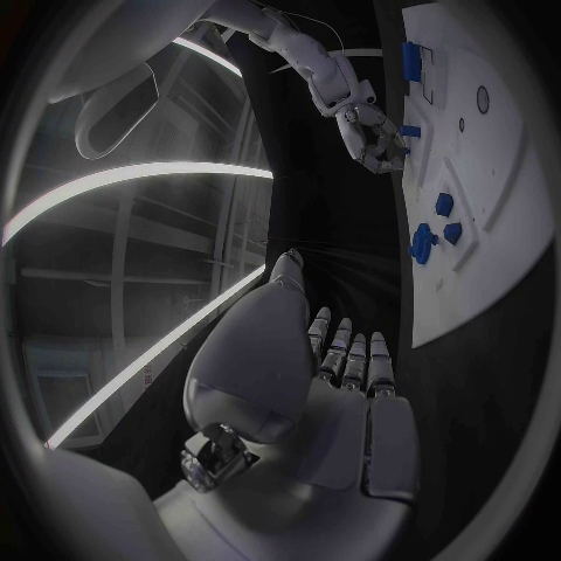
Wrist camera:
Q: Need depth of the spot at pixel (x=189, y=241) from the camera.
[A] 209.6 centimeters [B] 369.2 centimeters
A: [A]
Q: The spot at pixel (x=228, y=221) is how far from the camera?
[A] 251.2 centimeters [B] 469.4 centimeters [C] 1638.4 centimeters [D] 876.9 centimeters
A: [A]
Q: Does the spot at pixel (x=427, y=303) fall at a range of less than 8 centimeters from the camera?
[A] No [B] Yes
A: [A]
